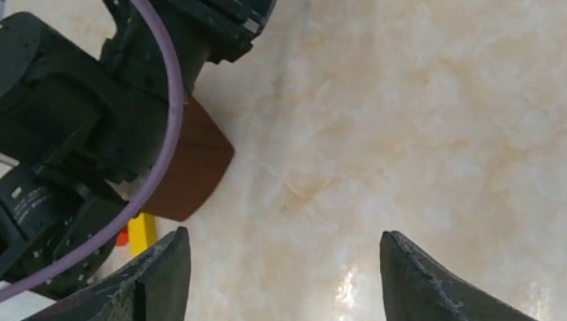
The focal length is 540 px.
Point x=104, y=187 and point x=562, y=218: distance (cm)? 28.1 centimetres
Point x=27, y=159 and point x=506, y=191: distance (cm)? 29.1 centimetres
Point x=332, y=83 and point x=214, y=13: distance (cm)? 12.6 centimetres
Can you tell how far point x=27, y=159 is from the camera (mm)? 305 millimetres
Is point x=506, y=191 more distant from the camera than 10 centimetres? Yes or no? yes
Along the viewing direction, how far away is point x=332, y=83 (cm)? 43.1 centimetres
